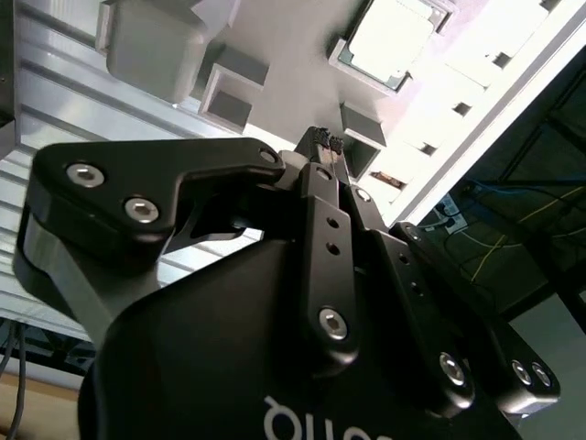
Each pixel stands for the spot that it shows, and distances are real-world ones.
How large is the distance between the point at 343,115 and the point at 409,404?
0.220 m

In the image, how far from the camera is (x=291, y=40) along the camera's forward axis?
24.5cm

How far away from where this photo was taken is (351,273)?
8.6 centimetres

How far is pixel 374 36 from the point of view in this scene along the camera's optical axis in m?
0.227

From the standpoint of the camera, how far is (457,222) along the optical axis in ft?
4.459

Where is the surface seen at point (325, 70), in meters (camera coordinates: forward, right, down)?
(0.256, 0.024, -0.105)

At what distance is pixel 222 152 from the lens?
107mm

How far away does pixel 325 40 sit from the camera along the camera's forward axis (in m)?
0.244

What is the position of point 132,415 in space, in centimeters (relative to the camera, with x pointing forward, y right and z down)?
(4.9, -2.2, 2.7)

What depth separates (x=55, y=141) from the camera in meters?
0.308

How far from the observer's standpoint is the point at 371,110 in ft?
0.897

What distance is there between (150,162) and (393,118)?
22.9 centimetres

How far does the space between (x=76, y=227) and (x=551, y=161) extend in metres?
1.412

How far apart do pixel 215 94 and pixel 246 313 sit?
0.216 m

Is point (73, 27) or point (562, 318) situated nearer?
point (73, 27)

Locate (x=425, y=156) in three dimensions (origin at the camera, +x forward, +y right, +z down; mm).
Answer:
(302, 112, -52)

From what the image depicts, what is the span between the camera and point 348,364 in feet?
0.217

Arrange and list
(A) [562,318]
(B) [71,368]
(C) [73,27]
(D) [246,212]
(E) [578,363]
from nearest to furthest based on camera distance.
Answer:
(D) [246,212] → (C) [73,27] → (B) [71,368] → (E) [578,363] → (A) [562,318]

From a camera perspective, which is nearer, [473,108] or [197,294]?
[197,294]

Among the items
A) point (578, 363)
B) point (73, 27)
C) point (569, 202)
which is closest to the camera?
point (73, 27)

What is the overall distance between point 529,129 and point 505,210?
30.9 centimetres

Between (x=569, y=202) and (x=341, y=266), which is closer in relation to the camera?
(x=341, y=266)

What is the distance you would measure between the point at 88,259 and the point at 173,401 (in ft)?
0.120
